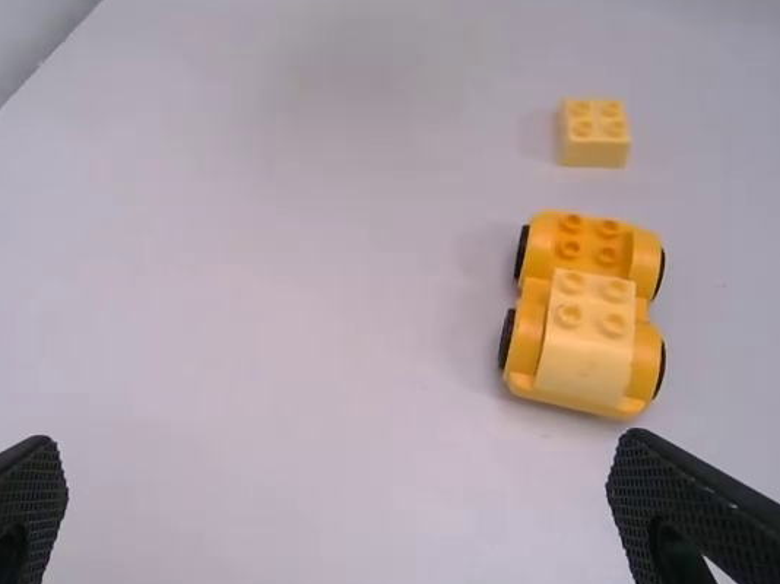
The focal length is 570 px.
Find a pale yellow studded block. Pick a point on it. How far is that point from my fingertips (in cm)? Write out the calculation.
Where the fingertips would meet: pixel (338, 464), depth ≈ 9.5 cm
Pale yellow studded block: pixel (593, 124), depth ≈ 31.1 cm
Ahead = object depth - fingertip depth = 31.1 - 9.5 = 21.6 cm
Right of the fingertips ≈ 14.1 cm
Down from the fingertips ≈ -10.7 cm
Distance = sqrt(ahead^2 + right^2 + down^2) = sqrt(21.6^2 + 14.1^2 + (-10.7)^2) = 27.9 cm
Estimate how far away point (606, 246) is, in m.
0.260
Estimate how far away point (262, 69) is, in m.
0.408
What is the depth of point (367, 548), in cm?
21.7
